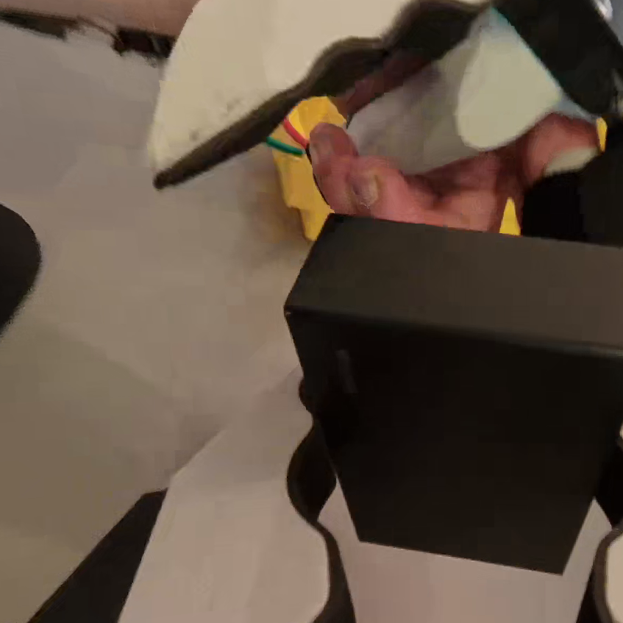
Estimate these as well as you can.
How far away from the viewer does the switch seen at (470, 384) sit? Answer in m. Just the number. 0.087
How far away from the viewer does the point at (254, 542) sit? Answer in m. Just the number. 0.082
How far away from the viewer does the point at (390, 443) sit? Answer in m. Just the number. 0.104
How far away from the viewer does the point at (224, 329) sit? Answer in m. Just the number. 0.363
